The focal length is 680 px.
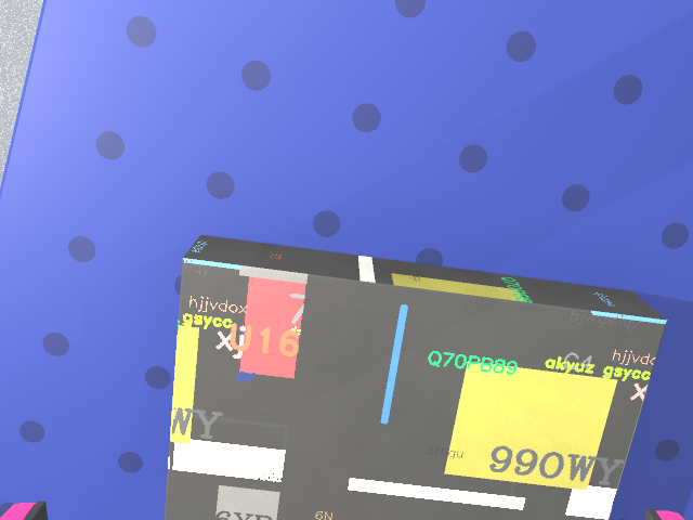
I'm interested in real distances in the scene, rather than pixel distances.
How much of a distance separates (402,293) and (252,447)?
0.299 ft

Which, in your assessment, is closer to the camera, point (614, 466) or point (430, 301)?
point (430, 301)

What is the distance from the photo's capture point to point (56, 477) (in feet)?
1.077

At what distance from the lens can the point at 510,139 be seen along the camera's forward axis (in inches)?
11.12

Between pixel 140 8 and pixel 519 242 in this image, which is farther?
pixel 519 242

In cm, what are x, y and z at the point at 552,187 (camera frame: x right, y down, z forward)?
(8.7, -3.0, 28.9)

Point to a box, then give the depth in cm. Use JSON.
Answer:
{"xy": [397, 389], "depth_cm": 27.6}

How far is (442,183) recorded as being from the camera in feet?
0.944

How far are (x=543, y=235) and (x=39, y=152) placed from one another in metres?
0.215

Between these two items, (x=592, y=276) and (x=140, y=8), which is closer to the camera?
(x=140, y=8)

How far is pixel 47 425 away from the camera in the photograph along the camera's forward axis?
1.050 feet

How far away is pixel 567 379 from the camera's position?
275mm

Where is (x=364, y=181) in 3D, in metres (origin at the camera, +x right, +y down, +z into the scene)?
(0.008, -0.033, 0.287)

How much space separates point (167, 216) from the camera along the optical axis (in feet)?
0.955

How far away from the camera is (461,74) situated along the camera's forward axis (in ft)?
0.902

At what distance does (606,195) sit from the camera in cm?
29.0

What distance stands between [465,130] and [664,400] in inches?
6.27
